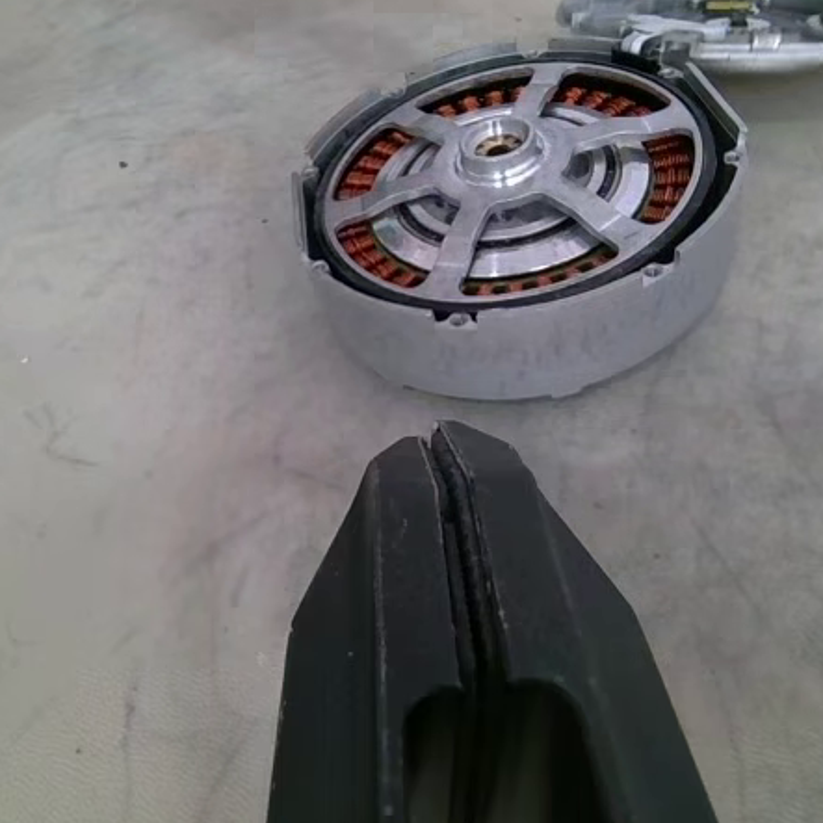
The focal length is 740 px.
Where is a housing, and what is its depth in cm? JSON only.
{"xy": [522, 333], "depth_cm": 13.5}
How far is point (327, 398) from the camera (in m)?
0.172
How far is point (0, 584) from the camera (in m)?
0.163
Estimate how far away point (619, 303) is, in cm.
13.3
